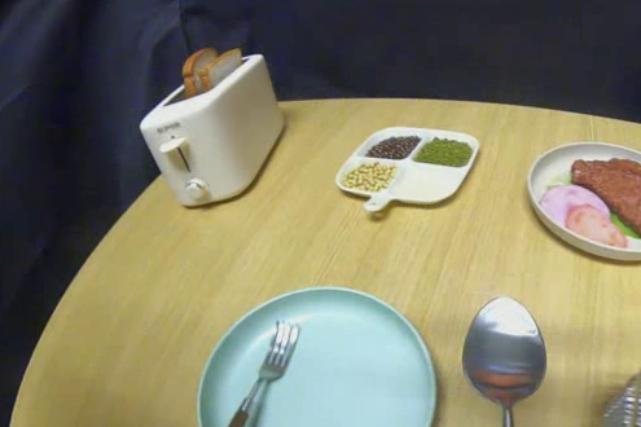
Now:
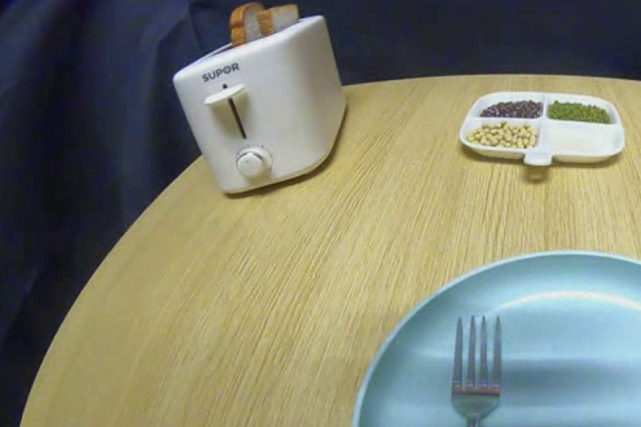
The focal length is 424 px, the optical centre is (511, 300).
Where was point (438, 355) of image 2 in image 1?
[261, 343]
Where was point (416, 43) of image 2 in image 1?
[364, 61]
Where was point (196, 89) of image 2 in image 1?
[153, 137]
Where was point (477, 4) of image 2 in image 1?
[414, 29]
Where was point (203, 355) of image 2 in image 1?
[151, 325]
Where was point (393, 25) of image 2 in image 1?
[345, 43]
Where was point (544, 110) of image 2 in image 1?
[416, 150]
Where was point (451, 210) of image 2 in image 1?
[310, 240]
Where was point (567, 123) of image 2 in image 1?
[424, 165]
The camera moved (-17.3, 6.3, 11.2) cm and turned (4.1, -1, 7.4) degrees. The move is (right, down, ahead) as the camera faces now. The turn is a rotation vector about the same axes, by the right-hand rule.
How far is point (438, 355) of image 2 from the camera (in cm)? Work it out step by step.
Same point in image 1: (261, 343)
Lens distortion: too large to triangulate
Depth by eye ≈ 21.6 cm
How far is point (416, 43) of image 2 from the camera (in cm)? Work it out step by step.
Same point in image 1: (364, 61)
Lens distortion: too large to triangulate
Depth by eye ≈ 58.4 cm
